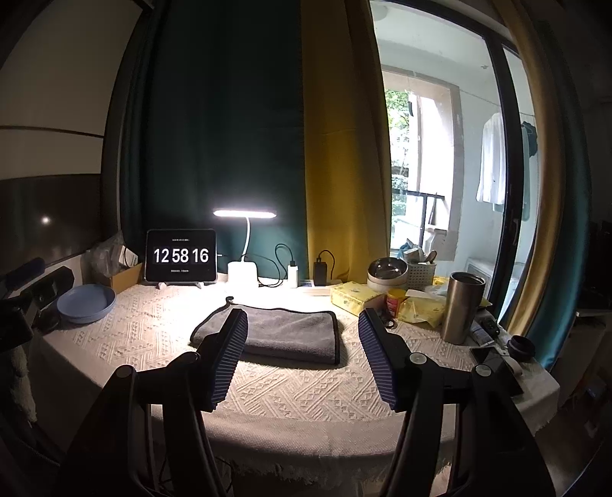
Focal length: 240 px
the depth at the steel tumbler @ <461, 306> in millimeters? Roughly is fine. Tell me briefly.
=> Around 396 mm.
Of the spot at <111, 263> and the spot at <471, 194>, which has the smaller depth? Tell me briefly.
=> It looks like the spot at <111, 263> is nearer.
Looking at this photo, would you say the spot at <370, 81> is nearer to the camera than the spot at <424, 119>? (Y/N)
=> Y
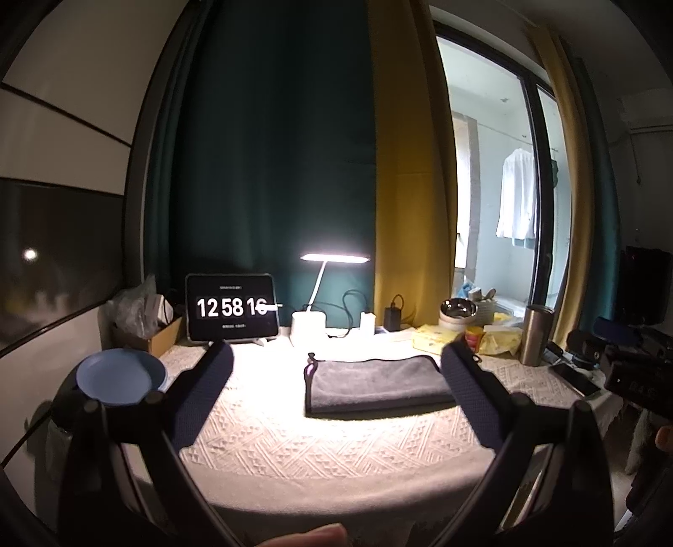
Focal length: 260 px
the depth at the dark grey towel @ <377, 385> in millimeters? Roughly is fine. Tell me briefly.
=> Around 463 mm.
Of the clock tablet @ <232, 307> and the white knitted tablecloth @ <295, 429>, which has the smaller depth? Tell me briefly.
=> It looks like the white knitted tablecloth is nearer.
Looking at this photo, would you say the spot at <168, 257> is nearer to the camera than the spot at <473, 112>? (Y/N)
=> Y
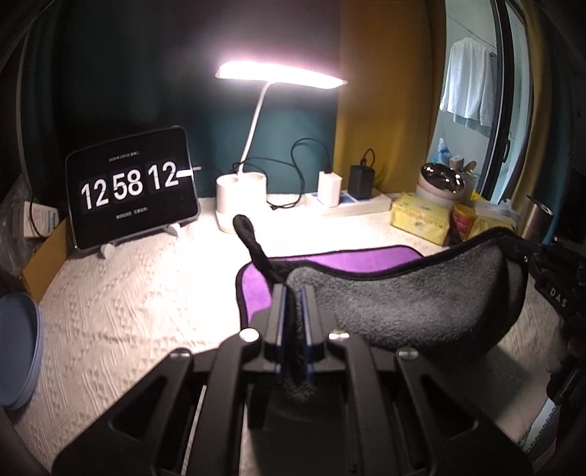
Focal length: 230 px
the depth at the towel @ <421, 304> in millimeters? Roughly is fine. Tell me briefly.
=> Around 129 mm.
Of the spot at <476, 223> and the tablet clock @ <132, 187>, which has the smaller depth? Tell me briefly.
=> It looks like the tablet clock @ <132, 187> is nearer.
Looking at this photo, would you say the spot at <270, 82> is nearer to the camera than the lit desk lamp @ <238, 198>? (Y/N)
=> Y
